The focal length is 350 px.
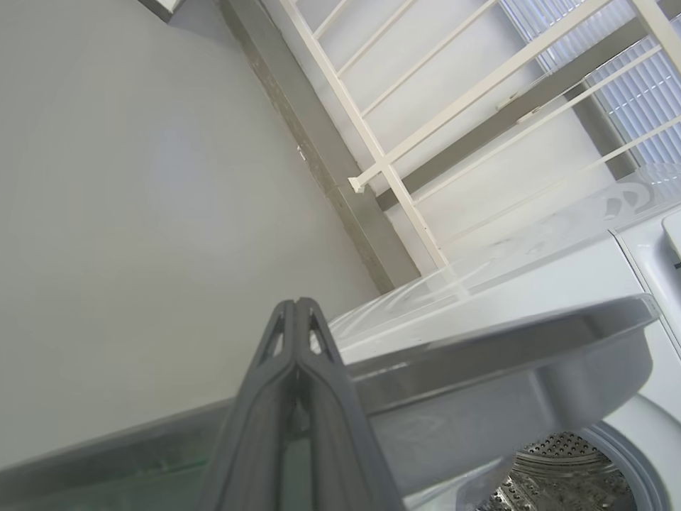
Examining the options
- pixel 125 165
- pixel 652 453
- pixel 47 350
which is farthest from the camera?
pixel 125 165

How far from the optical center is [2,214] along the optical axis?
48.9 centimetres

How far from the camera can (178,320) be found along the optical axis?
2.148 ft

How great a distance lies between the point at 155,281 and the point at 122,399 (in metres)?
0.217

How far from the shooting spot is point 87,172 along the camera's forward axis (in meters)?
0.610

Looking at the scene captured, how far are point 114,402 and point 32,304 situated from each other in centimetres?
20.0

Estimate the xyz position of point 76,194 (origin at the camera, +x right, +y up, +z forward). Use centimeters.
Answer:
(-48.8, 11.1, 58.5)

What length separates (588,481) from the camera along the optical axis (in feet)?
1.474

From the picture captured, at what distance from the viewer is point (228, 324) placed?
738 millimetres

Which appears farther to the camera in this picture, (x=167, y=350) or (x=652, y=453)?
(x=167, y=350)

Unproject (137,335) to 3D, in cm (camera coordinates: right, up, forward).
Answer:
(-36.2, -14.5, 58.6)

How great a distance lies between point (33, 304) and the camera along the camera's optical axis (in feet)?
1.602

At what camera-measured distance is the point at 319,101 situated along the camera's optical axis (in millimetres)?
1235

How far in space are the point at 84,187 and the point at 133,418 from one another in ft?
1.402

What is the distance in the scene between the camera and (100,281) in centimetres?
57.3

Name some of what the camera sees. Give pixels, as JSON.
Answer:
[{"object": "white railing", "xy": [386, 162]}]

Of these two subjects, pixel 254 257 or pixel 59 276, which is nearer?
pixel 59 276

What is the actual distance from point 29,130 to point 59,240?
22.0 centimetres
